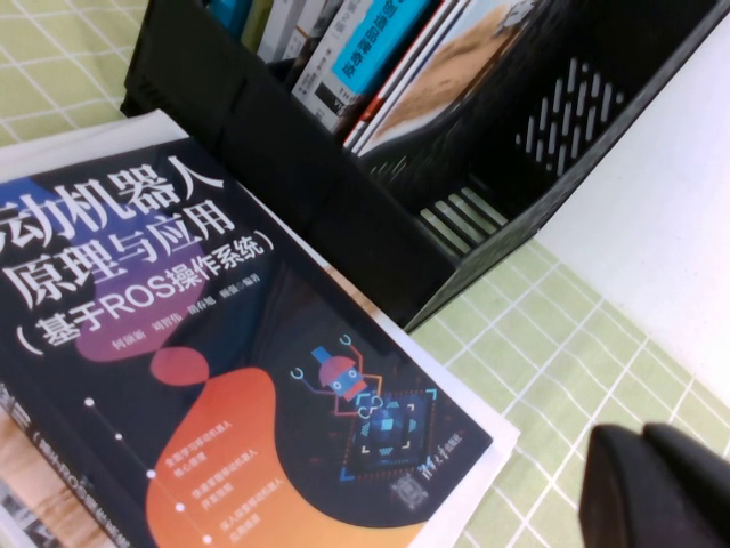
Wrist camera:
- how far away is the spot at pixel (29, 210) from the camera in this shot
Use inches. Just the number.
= 12.7
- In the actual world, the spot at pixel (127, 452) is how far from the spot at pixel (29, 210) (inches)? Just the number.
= 5.1
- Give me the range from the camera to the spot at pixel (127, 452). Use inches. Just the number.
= 10.5
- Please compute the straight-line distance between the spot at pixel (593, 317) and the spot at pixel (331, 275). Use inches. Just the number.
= 11.5
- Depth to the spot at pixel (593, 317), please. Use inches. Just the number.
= 23.2
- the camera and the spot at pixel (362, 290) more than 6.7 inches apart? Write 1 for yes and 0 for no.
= 1
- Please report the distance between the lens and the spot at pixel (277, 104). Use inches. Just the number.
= 15.4
